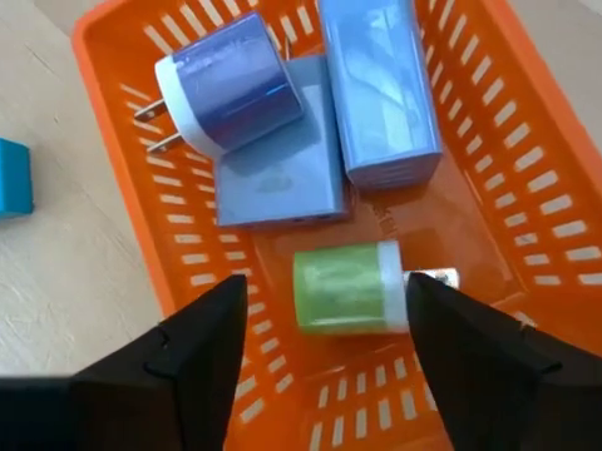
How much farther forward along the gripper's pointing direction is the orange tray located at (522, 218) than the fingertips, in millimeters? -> Roughly 22 mm ahead of the tips.
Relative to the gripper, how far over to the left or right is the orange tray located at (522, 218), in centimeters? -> I'd say 6.0 cm to the right.
